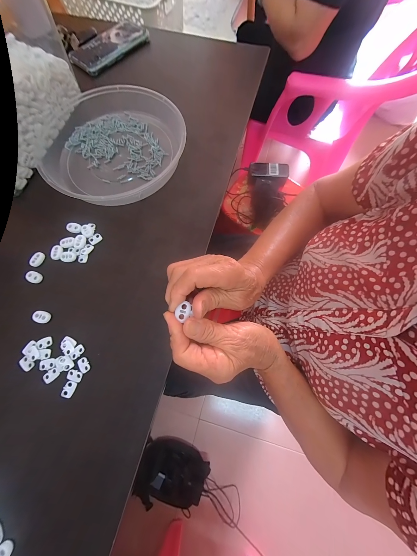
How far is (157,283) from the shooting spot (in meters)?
0.294

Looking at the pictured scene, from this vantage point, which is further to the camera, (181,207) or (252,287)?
(181,207)

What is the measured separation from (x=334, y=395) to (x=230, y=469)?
1022 millimetres

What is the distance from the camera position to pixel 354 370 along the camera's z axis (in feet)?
0.607

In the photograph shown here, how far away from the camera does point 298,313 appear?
25.6cm

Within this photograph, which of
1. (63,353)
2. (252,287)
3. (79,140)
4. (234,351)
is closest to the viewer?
(234,351)

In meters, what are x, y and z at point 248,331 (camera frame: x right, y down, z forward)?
(0.041, 0.055, 0.204)

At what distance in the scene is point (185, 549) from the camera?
0.709m

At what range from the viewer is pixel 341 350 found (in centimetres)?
19.7

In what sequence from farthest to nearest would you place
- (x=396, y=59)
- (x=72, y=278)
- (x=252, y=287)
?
1. (x=396, y=59)
2. (x=72, y=278)
3. (x=252, y=287)

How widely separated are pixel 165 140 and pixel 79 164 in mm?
157

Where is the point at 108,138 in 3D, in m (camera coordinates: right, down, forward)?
(-0.182, -0.253, 0.361)

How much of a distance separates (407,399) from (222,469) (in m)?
1.069

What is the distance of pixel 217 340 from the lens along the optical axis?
0.194 meters

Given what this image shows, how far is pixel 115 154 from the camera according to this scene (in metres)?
0.354

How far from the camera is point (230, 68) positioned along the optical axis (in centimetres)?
39.7

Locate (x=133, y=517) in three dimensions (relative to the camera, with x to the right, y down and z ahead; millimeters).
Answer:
(-281, 894, 743)

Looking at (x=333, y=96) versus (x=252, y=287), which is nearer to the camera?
(x=252, y=287)

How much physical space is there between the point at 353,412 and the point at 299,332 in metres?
0.090

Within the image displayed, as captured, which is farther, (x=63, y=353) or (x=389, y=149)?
(x=63, y=353)

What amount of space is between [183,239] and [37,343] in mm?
243

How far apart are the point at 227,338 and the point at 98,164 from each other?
0.366 meters

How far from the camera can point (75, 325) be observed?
0.899 ft
